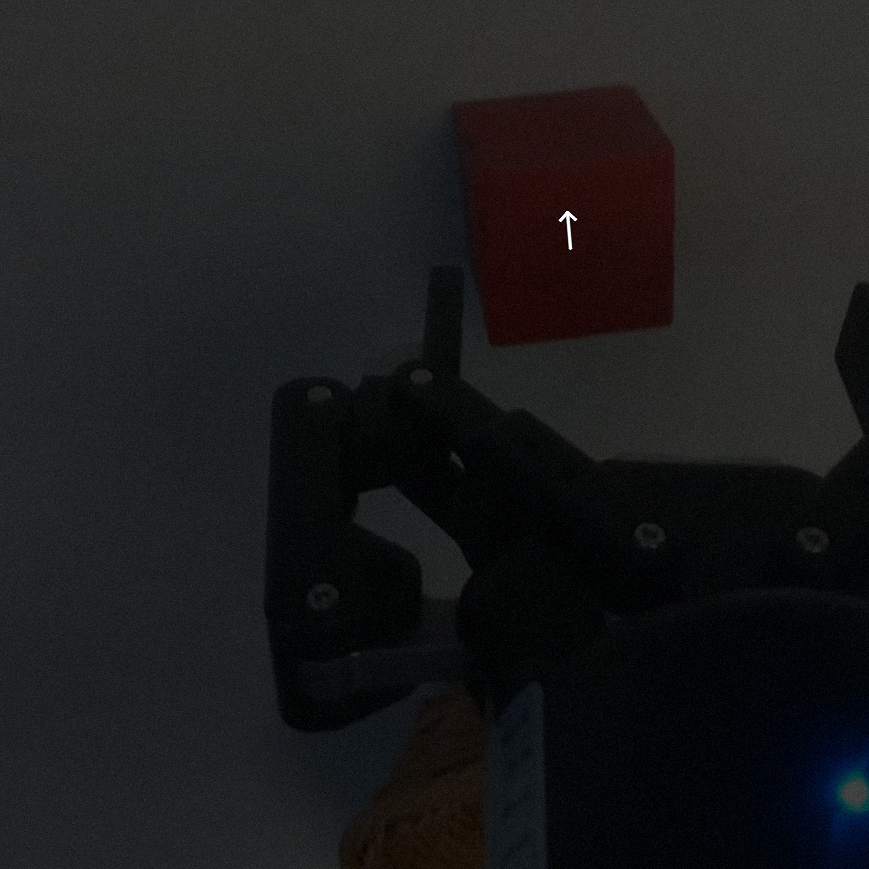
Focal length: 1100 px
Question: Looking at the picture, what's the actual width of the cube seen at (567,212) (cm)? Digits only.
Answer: 4.9

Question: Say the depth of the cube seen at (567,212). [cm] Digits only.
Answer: 25.9

